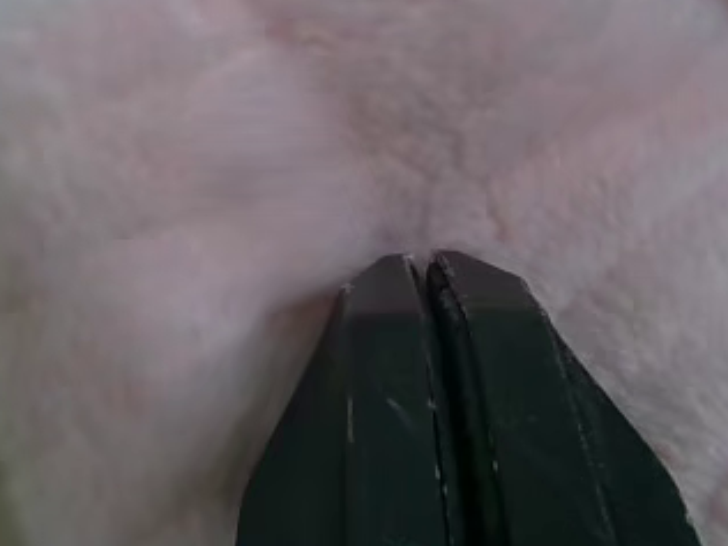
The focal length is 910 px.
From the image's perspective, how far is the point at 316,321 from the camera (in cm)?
9.3

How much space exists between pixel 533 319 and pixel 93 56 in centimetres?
4.6

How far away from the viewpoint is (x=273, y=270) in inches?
3.60

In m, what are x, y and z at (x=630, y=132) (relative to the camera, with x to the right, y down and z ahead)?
(0.033, -0.017, 0.112)

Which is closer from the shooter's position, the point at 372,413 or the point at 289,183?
the point at 372,413

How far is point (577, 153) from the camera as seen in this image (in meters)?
0.107

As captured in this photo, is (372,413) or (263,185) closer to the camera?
(372,413)

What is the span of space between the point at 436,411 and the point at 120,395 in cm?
2.9

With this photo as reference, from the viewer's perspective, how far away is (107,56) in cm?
8.3

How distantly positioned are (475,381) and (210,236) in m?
0.031

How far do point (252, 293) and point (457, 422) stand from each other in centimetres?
2.7

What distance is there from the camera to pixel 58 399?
82 mm

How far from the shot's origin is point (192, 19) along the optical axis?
0.086 metres

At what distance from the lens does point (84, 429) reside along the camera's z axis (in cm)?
8.2

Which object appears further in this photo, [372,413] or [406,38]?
[406,38]

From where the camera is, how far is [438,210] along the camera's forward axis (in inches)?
3.97

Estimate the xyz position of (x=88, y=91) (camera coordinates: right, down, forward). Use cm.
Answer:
(-2.5, -1.7, 8.3)

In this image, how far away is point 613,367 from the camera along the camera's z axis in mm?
93

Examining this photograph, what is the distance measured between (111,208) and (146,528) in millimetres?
29

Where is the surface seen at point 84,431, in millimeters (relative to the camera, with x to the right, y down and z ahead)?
(-25, 14, 82)
